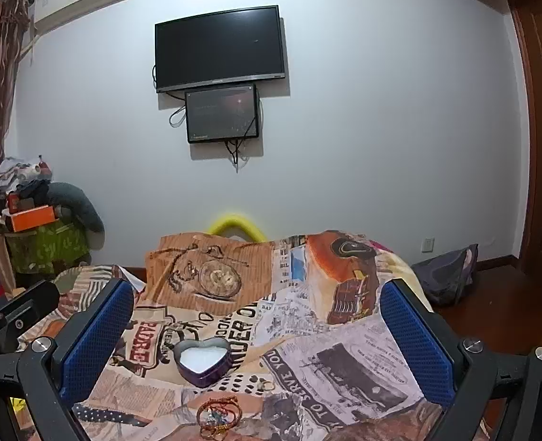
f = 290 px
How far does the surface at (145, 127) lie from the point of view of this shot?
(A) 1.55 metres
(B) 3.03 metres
(A) 1.55 metres

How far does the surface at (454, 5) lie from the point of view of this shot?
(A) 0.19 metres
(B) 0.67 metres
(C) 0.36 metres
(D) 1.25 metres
(D) 1.25 metres

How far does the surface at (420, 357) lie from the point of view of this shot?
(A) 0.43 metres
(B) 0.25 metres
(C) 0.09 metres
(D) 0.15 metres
(C) 0.09 metres

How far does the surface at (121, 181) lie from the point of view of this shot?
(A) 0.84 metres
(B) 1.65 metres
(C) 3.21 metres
(B) 1.65 metres

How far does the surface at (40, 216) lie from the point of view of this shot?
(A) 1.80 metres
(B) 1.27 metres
(B) 1.27 metres

